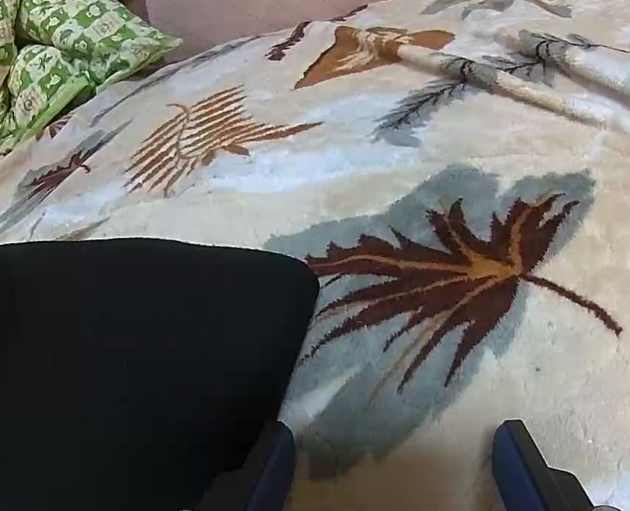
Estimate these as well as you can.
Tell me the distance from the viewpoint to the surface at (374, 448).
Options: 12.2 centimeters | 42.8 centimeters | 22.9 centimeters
12.2 centimeters
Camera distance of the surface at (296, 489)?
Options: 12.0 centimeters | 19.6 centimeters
12.0 centimeters
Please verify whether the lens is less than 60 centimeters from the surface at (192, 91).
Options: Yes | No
Yes
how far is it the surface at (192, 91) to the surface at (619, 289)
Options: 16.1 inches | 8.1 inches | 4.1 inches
16.1 inches
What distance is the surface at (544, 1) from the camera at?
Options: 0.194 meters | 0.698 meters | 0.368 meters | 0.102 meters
0.368 meters
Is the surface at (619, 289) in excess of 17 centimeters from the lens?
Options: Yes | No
No
